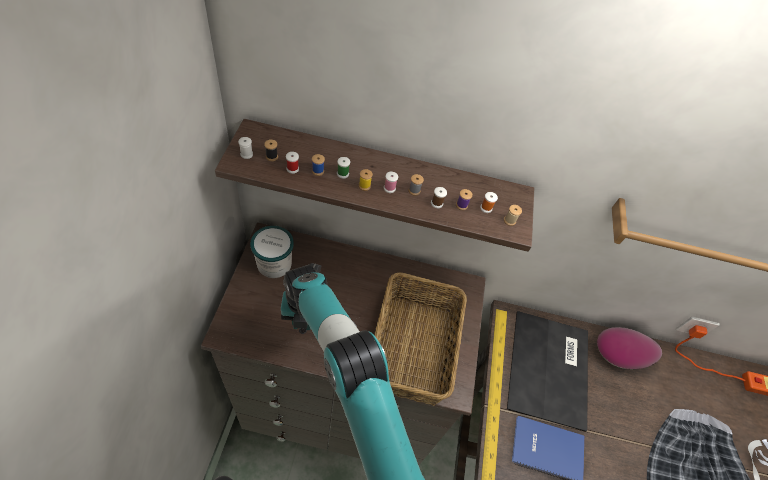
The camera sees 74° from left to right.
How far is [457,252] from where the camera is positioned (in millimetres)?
1493

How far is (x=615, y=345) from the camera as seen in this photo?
1.522 metres

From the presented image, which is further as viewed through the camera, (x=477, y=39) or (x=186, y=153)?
(x=186, y=153)

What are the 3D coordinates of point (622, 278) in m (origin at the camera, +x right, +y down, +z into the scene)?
(0.669, 0.108, 1.430)

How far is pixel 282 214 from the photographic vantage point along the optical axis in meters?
1.522

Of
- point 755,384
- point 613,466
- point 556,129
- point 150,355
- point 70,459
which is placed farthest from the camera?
point 755,384

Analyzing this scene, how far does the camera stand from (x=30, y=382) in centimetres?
75.7

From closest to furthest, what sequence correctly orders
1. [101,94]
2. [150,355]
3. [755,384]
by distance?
1. [101,94]
2. [150,355]
3. [755,384]

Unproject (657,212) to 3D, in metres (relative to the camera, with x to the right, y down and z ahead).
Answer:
(0.646, -0.065, 1.204)

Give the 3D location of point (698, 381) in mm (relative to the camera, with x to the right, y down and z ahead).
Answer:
(965, 434, 1564)

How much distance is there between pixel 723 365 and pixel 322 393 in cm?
125.6

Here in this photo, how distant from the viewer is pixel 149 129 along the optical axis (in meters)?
0.917

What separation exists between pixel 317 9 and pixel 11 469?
3.004 ft

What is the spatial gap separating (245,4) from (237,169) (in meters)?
0.339

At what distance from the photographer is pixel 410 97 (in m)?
1.087

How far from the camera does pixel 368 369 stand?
0.818 metres

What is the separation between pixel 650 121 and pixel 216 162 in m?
0.979

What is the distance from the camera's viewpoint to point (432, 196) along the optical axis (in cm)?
116.1

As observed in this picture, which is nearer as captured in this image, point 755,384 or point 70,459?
point 70,459

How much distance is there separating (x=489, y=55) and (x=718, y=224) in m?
0.699

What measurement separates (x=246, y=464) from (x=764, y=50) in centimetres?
202.7

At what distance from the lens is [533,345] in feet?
5.112

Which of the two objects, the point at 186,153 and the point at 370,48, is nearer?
the point at 370,48
